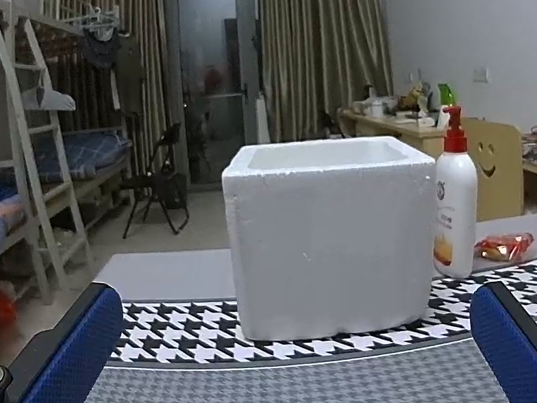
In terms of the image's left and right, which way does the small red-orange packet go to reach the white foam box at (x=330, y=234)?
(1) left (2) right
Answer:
1
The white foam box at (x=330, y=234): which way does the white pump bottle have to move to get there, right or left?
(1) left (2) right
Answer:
1
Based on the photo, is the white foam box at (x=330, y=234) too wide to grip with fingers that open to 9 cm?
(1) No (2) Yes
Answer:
2
